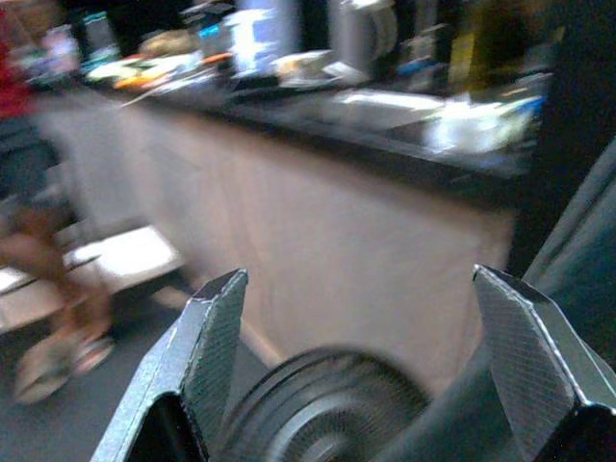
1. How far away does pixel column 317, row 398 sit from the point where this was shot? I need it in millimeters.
Close to 470 mm.
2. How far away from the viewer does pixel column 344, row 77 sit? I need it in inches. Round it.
The camera is 42 in from pixel column 344, row 77.
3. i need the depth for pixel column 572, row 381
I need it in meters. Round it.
The depth is 0.07 m.
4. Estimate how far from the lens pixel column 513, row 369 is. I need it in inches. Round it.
The camera is 3 in from pixel column 513, row 369.
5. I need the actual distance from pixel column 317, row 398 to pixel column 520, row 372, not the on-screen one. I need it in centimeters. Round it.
It's about 43 cm.
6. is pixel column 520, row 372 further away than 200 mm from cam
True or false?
false
